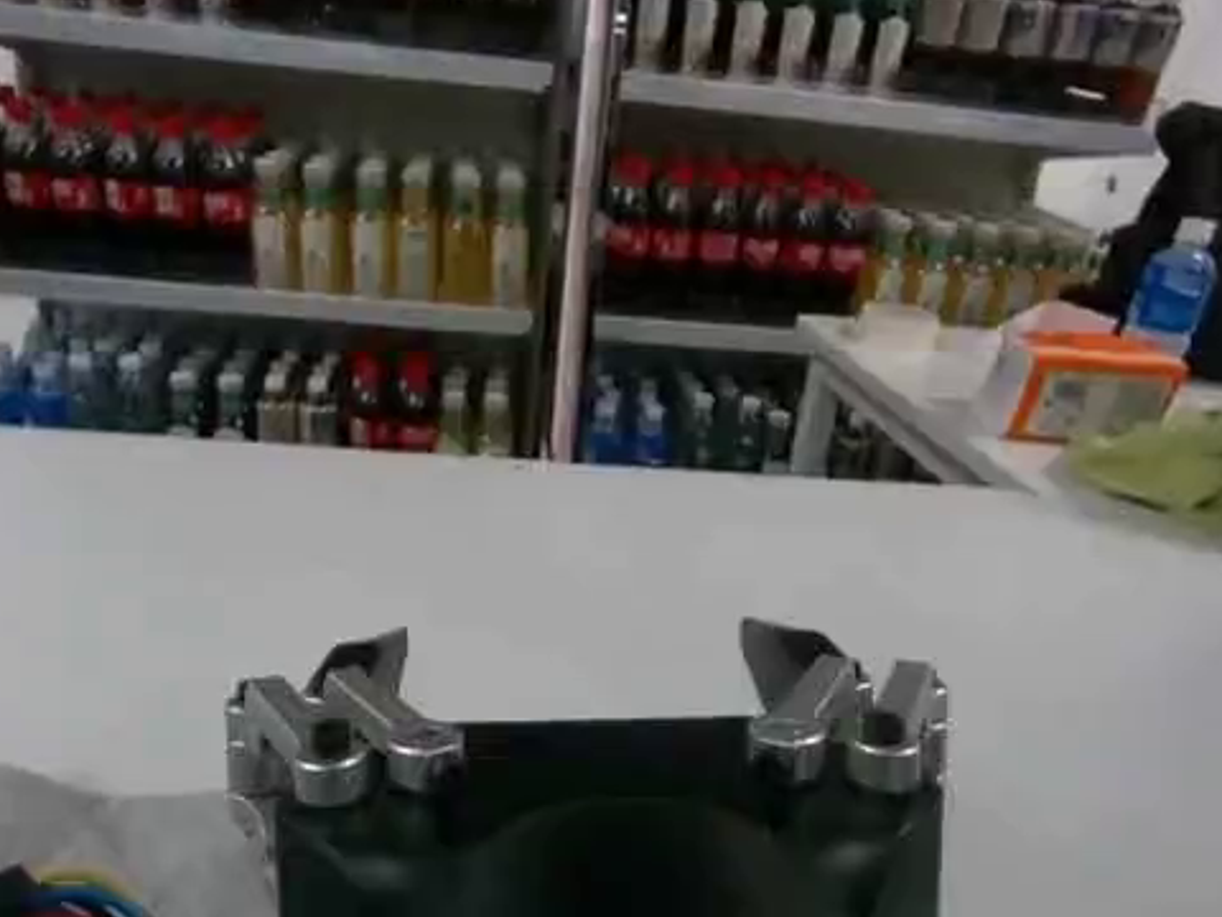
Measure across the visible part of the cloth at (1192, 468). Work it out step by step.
Real span ≈ 8.8 cm
Edge pixels: (1190, 417), (1195, 524)
Apparent span = √((1195 - 1190)² + (524 - 417)²) = 107 px
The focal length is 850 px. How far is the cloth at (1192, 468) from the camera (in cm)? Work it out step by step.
Depth = focal length · real span / apparent span = 850 · 8.8 / 107 = 69.9 cm
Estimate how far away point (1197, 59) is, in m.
1.706
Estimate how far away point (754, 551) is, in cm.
53.6
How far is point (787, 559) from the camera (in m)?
0.530
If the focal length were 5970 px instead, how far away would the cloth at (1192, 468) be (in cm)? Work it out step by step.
Depth = focal length · real span / apparent span = 5970 · 8.8 / 107 = 491.0 cm
